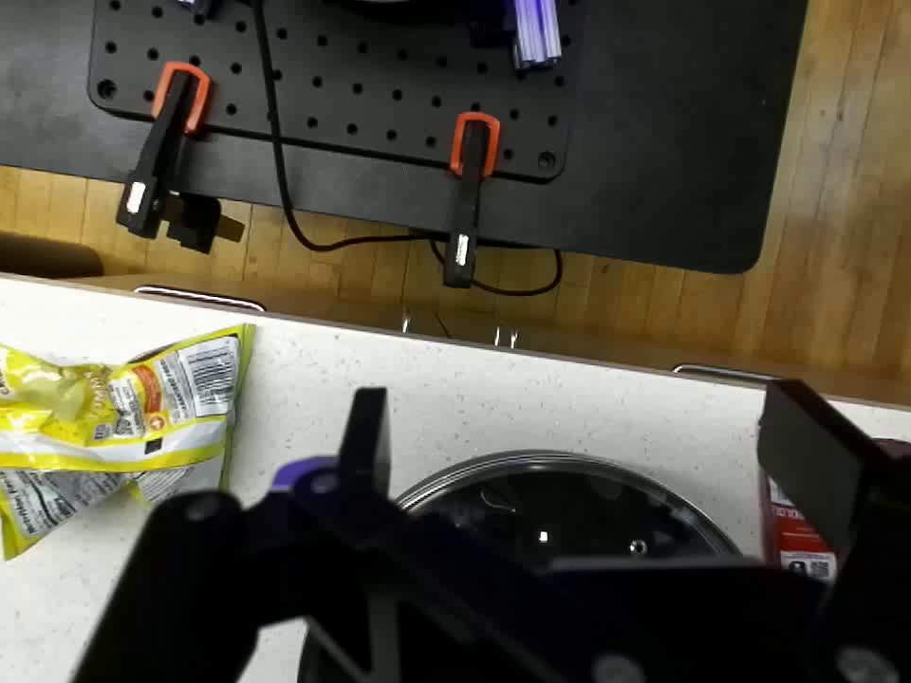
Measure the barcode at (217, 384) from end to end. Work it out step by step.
True size ≈ 4.2 cm
Edges: (205, 341), (226, 412)
Size in pixels = √((226 − 205)² + (412 − 341)²) = 74 px
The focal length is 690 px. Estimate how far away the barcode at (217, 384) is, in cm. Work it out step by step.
Distance = focal length × true size ÷ size in pixels = 690 × 4.2 ÷ 74 = 39.2 cm
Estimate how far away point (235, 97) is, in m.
0.438
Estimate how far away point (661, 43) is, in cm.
45.7
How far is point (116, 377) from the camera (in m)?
0.377
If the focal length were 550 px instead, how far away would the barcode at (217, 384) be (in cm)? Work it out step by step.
Distance = focal length × true size ÷ size in pixels = 550 × 4.2 ÷ 74 = 31.2 cm
